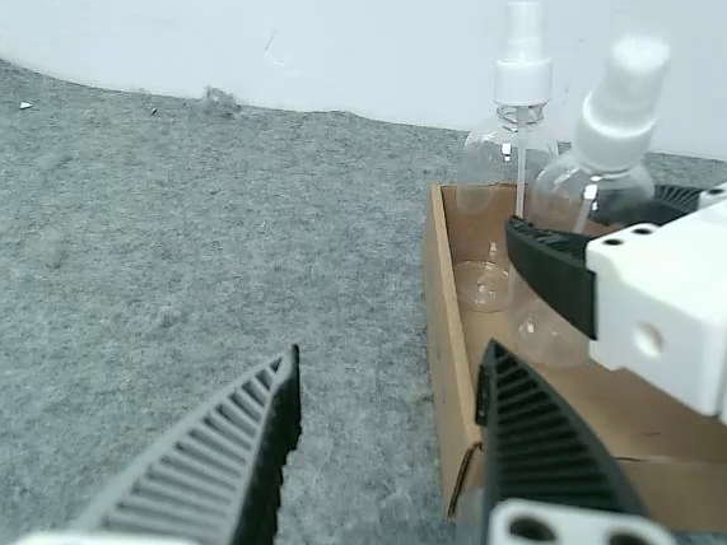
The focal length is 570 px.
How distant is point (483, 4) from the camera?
1.331 feet

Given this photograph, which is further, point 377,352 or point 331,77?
point 331,77

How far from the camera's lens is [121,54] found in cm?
49.3

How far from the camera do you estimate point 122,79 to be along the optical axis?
20.09 inches

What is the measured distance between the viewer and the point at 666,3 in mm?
379

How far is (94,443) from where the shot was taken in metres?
0.220

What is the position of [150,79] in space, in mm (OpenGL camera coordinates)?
(-186, 169, -504)

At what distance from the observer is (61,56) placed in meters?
0.507

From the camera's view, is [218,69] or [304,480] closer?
[304,480]

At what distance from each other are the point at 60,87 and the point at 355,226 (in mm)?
299

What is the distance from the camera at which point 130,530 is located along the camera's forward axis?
0.076m

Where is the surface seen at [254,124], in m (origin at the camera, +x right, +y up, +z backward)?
(-0.082, 0.111, -0.430)

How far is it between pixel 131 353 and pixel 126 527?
190 mm

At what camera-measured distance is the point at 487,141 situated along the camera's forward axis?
0.857ft

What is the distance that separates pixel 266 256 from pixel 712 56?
337 mm

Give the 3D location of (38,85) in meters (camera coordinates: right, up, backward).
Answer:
(-0.260, 0.149, -0.461)

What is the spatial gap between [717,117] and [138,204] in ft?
1.346

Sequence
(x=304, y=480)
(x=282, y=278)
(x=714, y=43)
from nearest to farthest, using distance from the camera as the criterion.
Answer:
(x=304, y=480)
(x=282, y=278)
(x=714, y=43)

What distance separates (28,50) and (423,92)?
0.352 metres

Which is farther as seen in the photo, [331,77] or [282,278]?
[331,77]

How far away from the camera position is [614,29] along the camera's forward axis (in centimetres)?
39.9

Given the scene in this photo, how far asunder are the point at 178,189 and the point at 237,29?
178 mm

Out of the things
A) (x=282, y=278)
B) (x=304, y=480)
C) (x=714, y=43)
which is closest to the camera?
(x=304, y=480)
